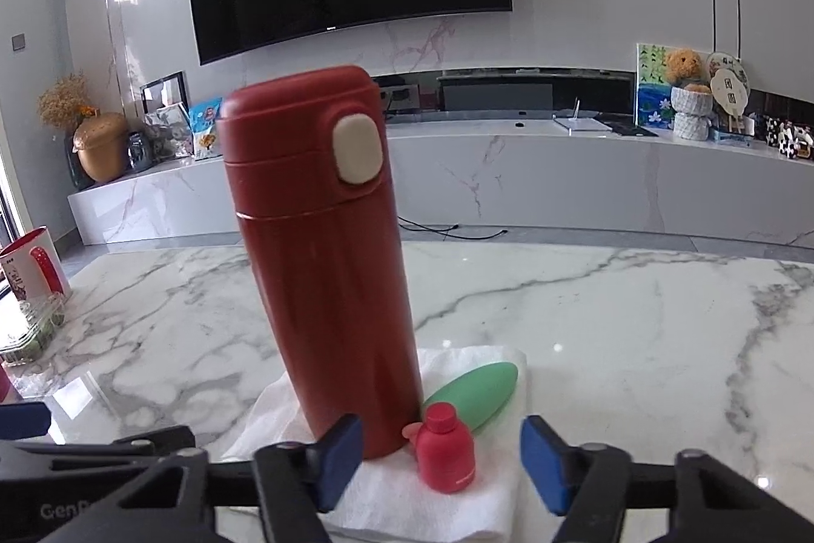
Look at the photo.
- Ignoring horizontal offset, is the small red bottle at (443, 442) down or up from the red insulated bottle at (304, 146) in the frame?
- down
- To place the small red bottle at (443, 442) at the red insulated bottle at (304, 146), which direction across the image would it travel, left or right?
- left
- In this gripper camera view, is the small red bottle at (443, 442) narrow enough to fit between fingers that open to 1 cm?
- nope
